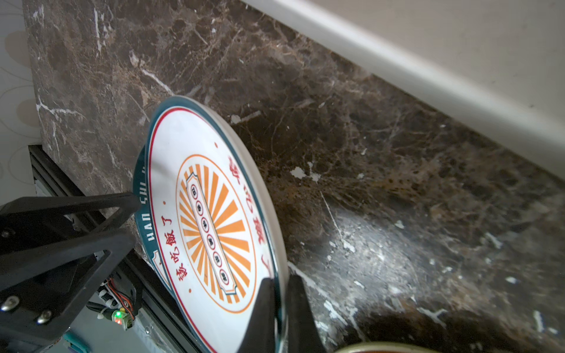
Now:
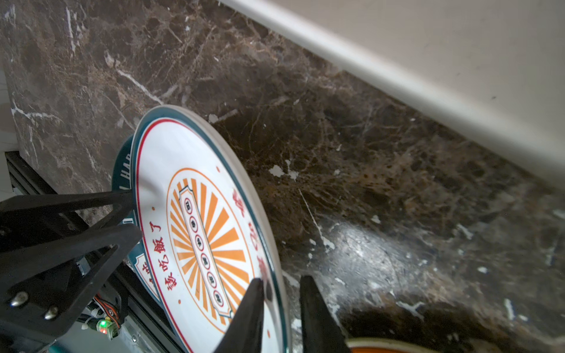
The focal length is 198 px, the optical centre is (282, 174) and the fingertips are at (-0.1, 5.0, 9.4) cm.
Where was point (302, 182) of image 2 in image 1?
[323, 185]
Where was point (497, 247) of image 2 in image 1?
[527, 258]
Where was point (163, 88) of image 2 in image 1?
[186, 88]
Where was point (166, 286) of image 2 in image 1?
[178, 277]
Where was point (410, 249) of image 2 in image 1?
[434, 256]
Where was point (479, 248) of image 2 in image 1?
[508, 258]
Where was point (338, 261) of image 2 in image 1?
[358, 265]
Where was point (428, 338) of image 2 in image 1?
[450, 346]
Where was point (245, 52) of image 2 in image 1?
[271, 55]
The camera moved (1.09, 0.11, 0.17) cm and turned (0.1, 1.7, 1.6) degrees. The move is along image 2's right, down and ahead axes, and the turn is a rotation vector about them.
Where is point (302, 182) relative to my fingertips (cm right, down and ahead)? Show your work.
Match in image 1: (323, 185)
Lens distortion: small
Without the rotation = (323, 185) rotated by (-0.1, -1.7, -1.6) degrees = (317, 184)
Disparity in x = 317 − 302 = 15 px
Pixels from centre = 317 − 282 = 35 px
Depth = (focal length × move right − pixels from centre × move ahead) ÷ disparity = (198 × 1.09 − 35 × 0.17) ÷ 15 = (215.82 − 5.95) ÷ 15 = 209.87 ÷ 15 = 14.0 cm
Right of the camera = (x − centre x) × depth ÷ focal length = (302 − 282) × 14.0 ÷ 198 = 1.4 cm
Down from the camera = (y − centre y) × depth ÷ focal length = (182 − 174) × 14.0 ÷ 198 = 0.6 cm
From the fingertips = (right, down, depth) − fingertips = (1.4, 0.6, 14.0) − (-0.1, 5.0, 9.4) = (1.5, -4.4, 4.6) cm
Is that point where the fingertips would close? no
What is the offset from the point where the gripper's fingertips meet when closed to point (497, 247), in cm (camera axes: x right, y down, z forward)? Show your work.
Match in image 1: (527, 258)
Lens distortion: small
Without the rotation = (527, 258) rotated by (-0.1, -1.7, -1.6) degrees = (515, 249)
Disparity in x = 515 − 497 = 18 px
Pixels from centre = 515 − 282 = 233 px
Depth = (focal length × move right − pixels from centre × move ahead) ÷ disparity = (198 × 1.09 − 233 × 0.17) ÷ 18 = (215.82 − 39.61) ÷ 18 = 176.21 ÷ 18 = 9.8 cm
Right of the camera ≈ 10.6 cm
Down from the camera ≈ 3.4 cm
From the fingertips = (right, down, depth) − fingertips = (10.6, 3.4, 9.8) − (-0.1, 5.0, 9.4) = (10.7, -1.6, 0.4) cm
Is that point where the fingertips would close? no
